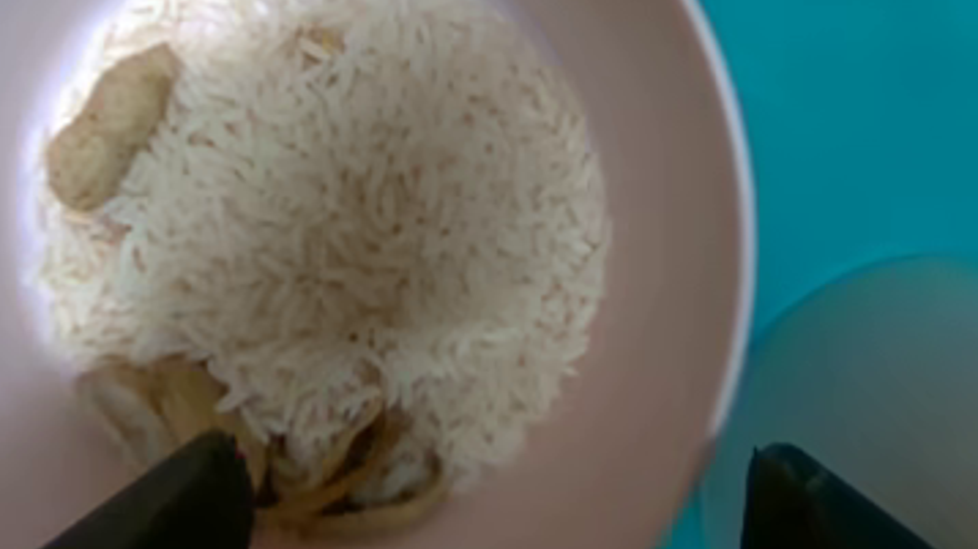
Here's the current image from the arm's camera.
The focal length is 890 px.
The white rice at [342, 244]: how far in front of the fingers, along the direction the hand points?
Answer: Roughly 4.7 cm
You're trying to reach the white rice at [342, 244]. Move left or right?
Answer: Left
